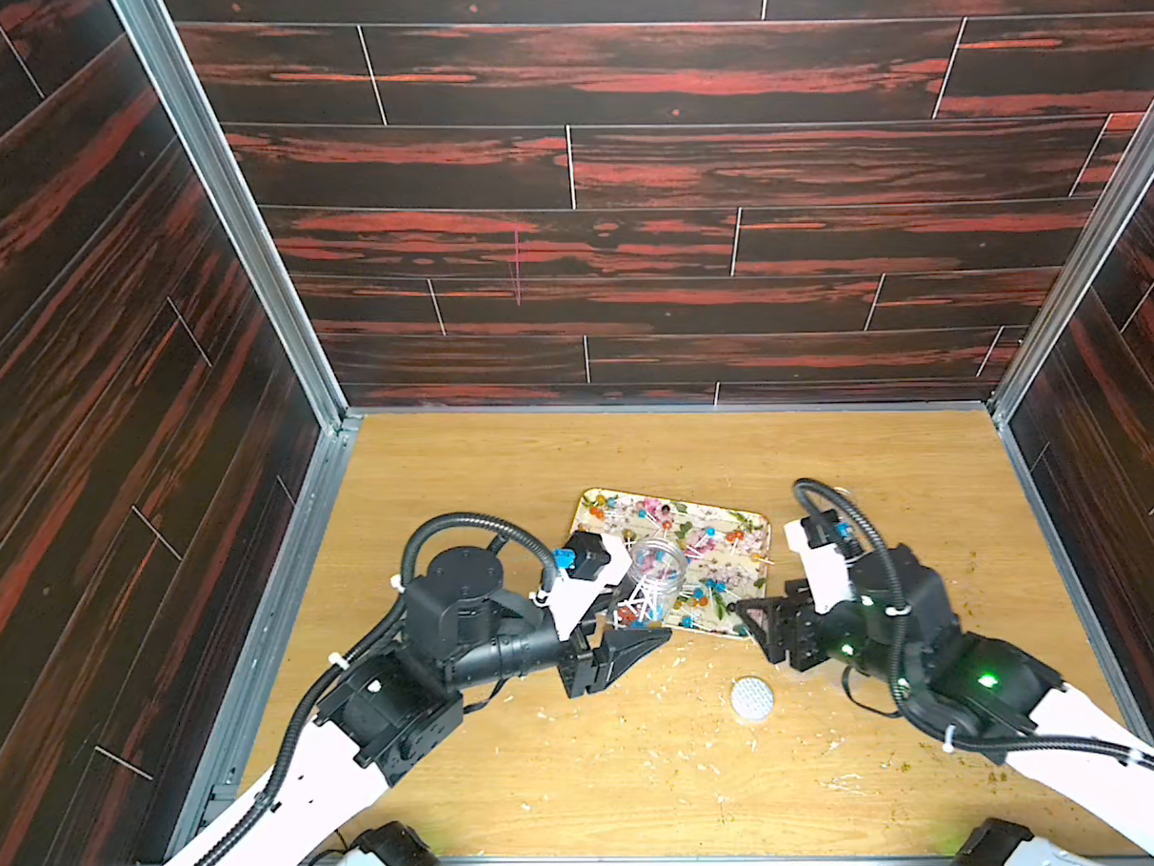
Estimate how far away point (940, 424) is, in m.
1.21
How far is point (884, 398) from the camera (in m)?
1.23
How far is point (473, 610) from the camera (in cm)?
51.1
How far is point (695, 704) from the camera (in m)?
0.90
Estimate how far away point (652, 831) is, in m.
0.80
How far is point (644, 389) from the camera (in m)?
1.22
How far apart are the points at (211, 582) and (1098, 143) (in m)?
1.28
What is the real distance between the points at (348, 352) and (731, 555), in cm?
70.7
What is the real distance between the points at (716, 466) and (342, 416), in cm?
66.3
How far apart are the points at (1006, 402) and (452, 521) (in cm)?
109.1
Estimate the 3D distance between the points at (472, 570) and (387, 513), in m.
0.63
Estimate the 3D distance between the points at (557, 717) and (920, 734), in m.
0.48
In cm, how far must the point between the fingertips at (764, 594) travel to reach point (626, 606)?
19.1
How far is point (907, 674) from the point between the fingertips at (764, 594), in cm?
21.5
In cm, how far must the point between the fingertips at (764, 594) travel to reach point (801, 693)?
22.6
